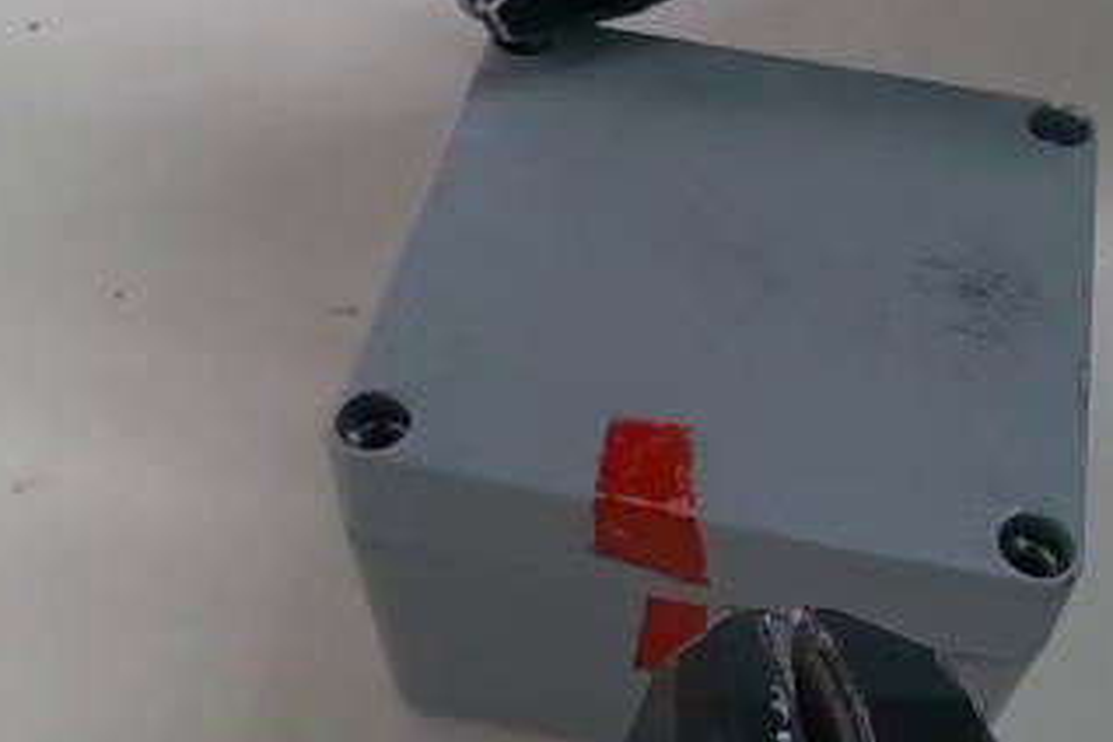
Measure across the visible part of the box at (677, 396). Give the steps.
Physical size: about 7.1 cm
Edge pixels: (366, 346), (1081, 463)
Size in the image = sqrt((1081 - 366)^2 + (463 - 346)^2) = 725 px
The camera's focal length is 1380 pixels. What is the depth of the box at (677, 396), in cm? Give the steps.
Depth = focal length * physical size / size in the image = 1380 * 7.1 / 725 = 13.5 cm
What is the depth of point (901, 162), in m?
0.156
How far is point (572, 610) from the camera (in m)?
0.147
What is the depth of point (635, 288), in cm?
14.3
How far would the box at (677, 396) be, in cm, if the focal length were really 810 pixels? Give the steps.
Depth = focal length * physical size / size in the image = 810 * 7.1 / 725 = 7.9 cm
